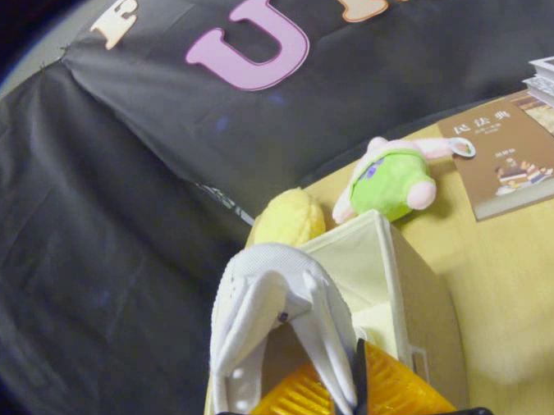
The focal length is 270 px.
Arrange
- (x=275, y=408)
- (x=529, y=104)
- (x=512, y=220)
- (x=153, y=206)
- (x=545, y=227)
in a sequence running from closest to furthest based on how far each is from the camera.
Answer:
(x=275, y=408) → (x=545, y=227) → (x=512, y=220) → (x=529, y=104) → (x=153, y=206)

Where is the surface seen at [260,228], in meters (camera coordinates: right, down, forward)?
(-0.034, 0.047, 0.542)

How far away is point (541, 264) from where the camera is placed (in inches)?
7.12

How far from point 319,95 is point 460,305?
602 mm

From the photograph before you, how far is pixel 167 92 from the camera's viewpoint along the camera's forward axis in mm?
675

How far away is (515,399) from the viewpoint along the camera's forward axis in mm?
110

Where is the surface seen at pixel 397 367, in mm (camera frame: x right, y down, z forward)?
(51, 84, 93)

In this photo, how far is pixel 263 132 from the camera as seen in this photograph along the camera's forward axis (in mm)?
727

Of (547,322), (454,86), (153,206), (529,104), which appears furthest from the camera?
(153,206)

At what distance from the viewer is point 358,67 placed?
537mm

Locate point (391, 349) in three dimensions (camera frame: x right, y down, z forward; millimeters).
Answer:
(120, 182, 241)

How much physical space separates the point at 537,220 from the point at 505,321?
156mm

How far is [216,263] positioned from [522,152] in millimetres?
895

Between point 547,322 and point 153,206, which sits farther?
point 153,206

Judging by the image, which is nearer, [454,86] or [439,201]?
[439,201]

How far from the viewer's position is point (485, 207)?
0.869 feet

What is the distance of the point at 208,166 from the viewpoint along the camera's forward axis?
852 mm

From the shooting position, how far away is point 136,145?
2.678 feet

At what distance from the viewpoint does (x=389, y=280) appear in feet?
0.503

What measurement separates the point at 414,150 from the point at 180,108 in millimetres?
656

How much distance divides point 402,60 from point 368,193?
424 mm

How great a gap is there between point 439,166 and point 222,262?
757mm

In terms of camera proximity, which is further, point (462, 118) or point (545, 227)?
point (462, 118)
